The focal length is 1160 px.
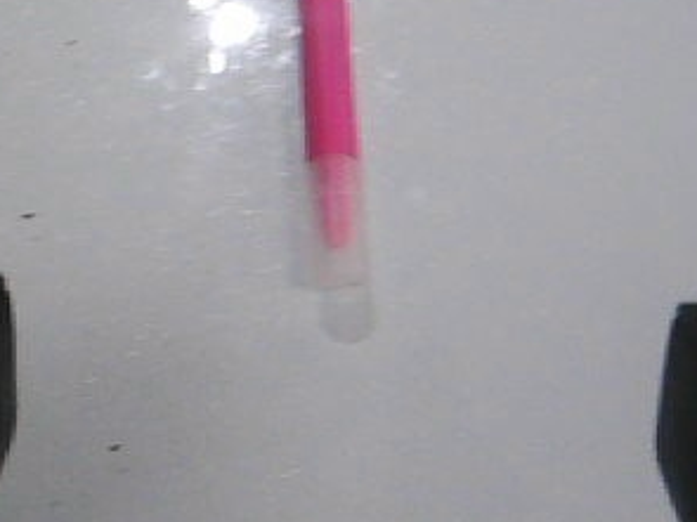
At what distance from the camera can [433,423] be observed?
31.2cm

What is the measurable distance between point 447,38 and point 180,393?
129 mm

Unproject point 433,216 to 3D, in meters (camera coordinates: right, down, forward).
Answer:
(0.024, -0.013, 0.329)

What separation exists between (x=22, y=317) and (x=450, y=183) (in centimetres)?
12.4

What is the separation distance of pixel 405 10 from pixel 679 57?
0.083 m

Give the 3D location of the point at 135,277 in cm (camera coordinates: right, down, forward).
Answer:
(-5.9, 0.4, 32.7)

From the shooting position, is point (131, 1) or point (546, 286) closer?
point (546, 286)

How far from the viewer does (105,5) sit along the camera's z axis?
13.88 inches

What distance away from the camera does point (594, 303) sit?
0.320 metres

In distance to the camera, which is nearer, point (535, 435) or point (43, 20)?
point (535, 435)

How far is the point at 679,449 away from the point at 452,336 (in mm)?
210

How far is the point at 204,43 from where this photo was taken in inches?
13.68

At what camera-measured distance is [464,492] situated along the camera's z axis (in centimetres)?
30.7

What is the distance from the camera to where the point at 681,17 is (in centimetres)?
34.6

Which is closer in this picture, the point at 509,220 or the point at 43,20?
the point at 509,220

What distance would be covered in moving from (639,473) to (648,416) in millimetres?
15

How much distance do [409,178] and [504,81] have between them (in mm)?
42

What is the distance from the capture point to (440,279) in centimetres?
32.3

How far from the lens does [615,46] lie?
343mm

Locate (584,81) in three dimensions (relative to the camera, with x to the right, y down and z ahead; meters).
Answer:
(0.070, -0.053, 0.340)

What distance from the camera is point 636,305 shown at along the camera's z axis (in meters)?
0.320
